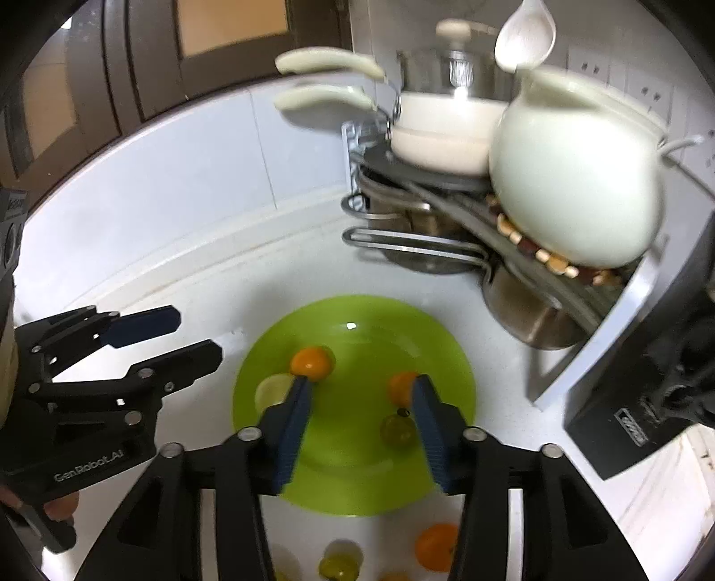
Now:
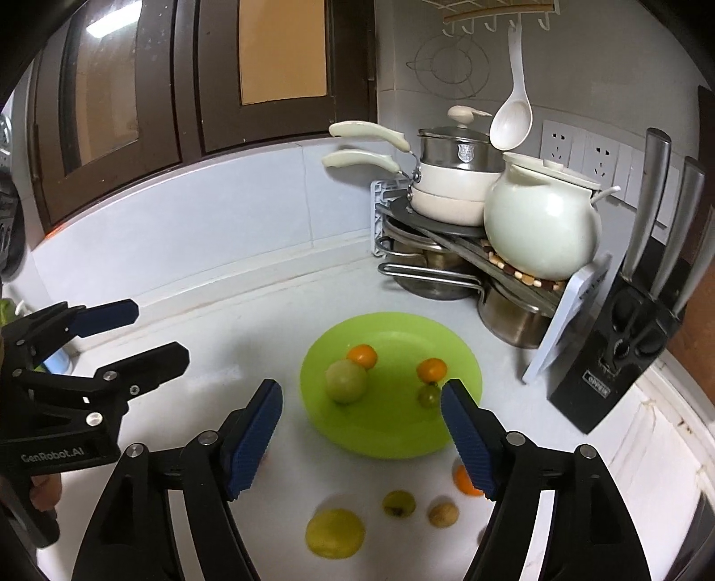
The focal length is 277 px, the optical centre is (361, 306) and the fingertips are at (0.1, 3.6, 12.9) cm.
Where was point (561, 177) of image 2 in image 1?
[612, 102]
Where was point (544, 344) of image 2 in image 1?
[580, 362]
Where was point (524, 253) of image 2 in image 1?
[552, 221]
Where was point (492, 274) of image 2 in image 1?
[501, 249]
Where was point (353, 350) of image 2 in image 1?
[299, 358]
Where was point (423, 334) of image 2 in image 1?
[403, 328]
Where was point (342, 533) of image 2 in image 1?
out of view
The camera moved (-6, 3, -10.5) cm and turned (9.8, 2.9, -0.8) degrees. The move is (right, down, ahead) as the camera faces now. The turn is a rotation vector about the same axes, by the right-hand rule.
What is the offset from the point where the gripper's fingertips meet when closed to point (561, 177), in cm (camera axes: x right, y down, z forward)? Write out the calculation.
Same point in image 1: (612, 102)
Lens distortion: too large to triangulate
Estimated depth ≈ 19.5 cm
Right of the camera ≈ 19.5 cm
Down from the camera ≈ -12.7 cm
Offset = (right, down, depth) - fingertips = (19.5, -12.7, 19.5) - (0.1, 3.6, 12.9) = (19.4, -16.3, 6.6) cm
Would closing now pinch that exact spot? no
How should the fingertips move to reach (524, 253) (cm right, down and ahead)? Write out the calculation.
Same point in image 1: (552, 221)
Lens distortion: too large to triangulate
Estimated depth ≈ 26.0 cm
Right of the camera ≈ 17.8 cm
Down from the camera ≈ -5.8 cm
Offset = (right, down, depth) - fingertips = (17.8, -5.8, 26.0) - (0.1, 3.6, 12.9) = (17.7, -9.4, 13.1) cm
Would closing now pinch that exact spot? no
